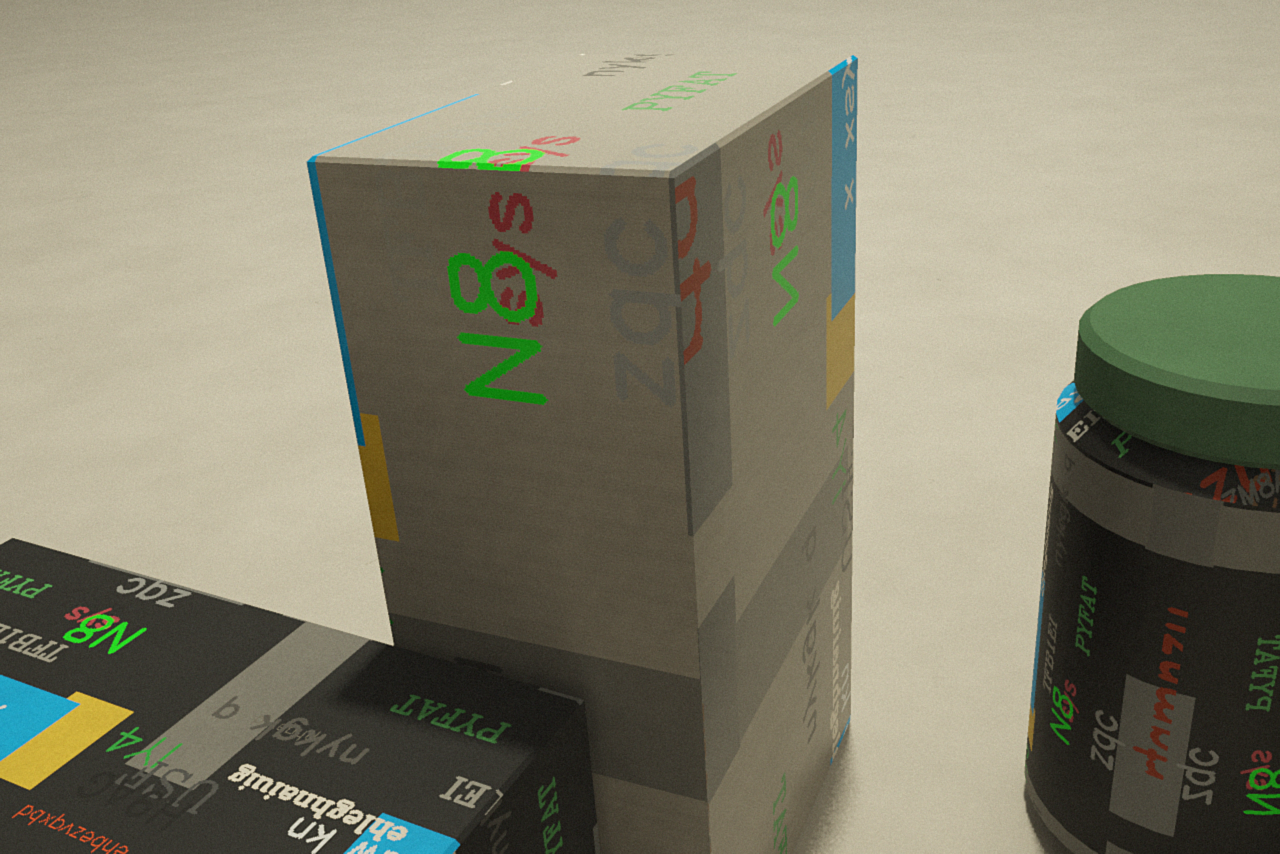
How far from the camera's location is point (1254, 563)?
0.717 feet

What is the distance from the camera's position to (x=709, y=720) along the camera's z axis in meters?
0.214

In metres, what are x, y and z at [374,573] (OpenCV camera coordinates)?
(-0.088, 0.048, 0.406)

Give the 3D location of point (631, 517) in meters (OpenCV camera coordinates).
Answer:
(-0.001, 0.015, 0.199)

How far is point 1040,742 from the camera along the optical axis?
27.5 cm

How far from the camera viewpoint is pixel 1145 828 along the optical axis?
0.826 ft

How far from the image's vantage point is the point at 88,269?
29.45 inches

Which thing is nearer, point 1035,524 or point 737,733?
point 737,733

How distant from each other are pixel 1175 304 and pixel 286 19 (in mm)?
1906

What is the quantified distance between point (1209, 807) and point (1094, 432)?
0.078 meters

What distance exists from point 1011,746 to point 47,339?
532 millimetres

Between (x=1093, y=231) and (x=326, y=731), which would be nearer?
(x=326, y=731)

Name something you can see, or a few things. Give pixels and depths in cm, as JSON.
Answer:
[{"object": "box", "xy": [621, 414], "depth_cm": 19.1}]

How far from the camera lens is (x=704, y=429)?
7.65 inches

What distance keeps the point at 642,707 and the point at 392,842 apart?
50mm

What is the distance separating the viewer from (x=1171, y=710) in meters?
0.238

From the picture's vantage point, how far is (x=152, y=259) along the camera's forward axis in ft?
2.489

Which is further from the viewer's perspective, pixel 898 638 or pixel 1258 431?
pixel 898 638
